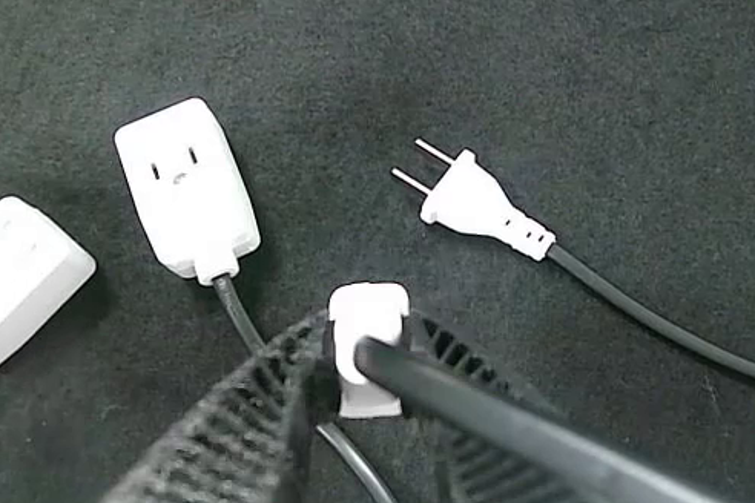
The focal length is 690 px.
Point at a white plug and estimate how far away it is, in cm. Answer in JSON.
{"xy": [191, 198], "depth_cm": 20.4}
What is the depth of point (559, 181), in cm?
21.7
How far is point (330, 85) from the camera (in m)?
0.24
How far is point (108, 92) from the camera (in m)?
0.24
